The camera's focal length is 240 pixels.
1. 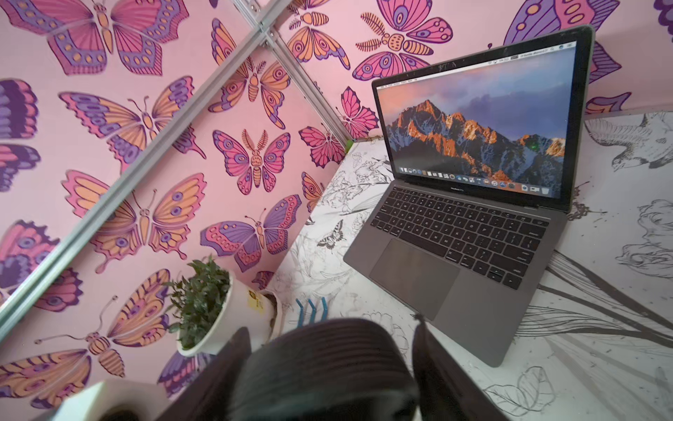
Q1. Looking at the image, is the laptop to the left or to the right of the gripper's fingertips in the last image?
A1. Right.

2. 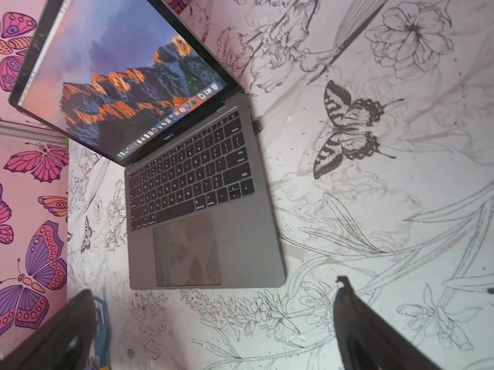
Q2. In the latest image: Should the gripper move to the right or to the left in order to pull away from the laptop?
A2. Right.

